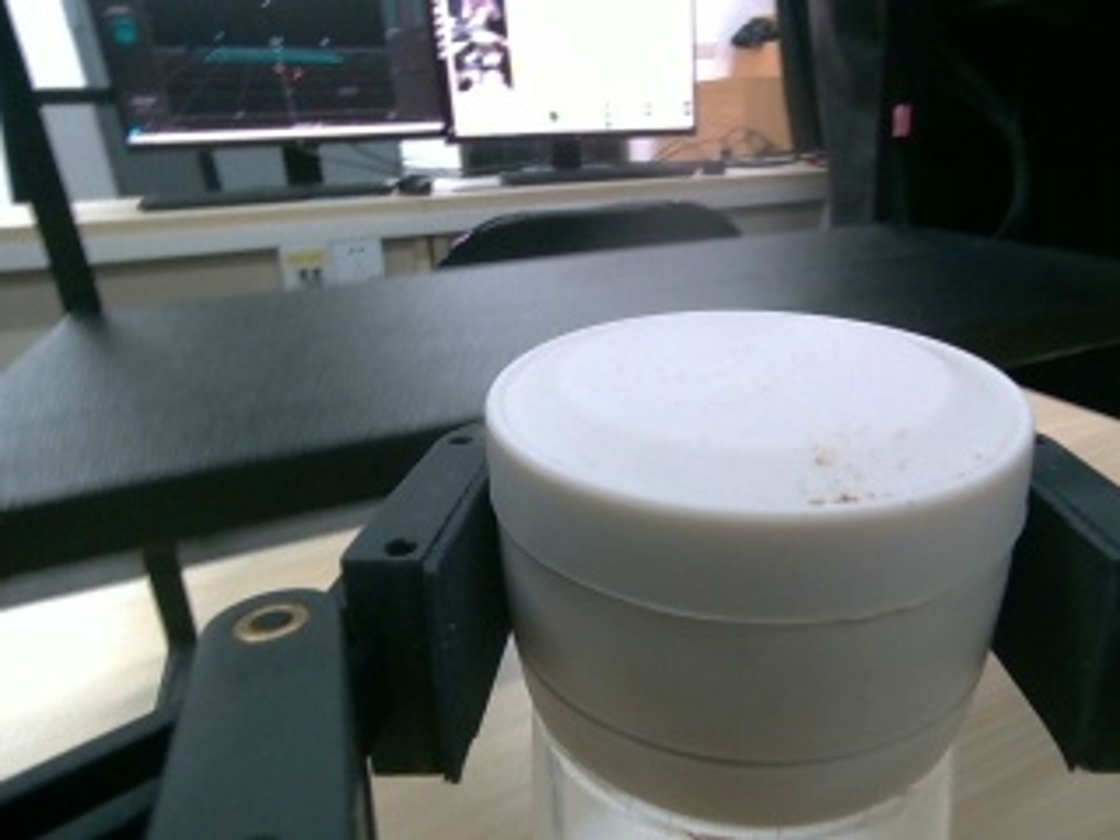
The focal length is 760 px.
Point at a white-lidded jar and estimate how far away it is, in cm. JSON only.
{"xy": [761, 526], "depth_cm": 6.1}
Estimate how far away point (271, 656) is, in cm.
6.3
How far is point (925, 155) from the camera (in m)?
1.423
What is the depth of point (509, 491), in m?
0.074
